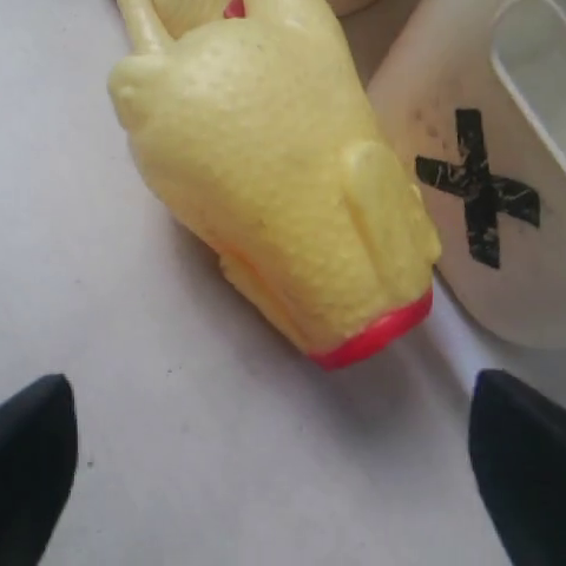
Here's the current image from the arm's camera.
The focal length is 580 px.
In this image, how far are the gripper's fingertips from the chicken seen at x=245, y=114? Answer in inches.
=> 3.5
